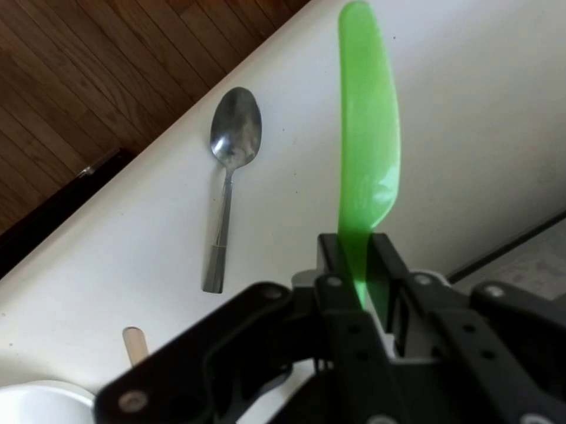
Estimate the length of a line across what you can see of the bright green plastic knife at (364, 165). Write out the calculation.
True size ~ 2.1 cm
Edge pixels: (341, 165), (400, 165)
Apparent size = 400 - 341 = 59 px
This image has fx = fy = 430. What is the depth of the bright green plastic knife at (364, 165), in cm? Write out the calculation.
Depth = focal length * true size / apparent size = 430 * 2.1 / 59 = 15.3 cm
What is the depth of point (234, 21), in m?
1.138
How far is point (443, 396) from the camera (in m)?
0.087
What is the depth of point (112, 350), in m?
0.370
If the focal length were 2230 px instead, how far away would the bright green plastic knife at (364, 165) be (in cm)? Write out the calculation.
Depth = focal length * true size / apparent size = 2230 * 2.1 / 59 = 79.4 cm
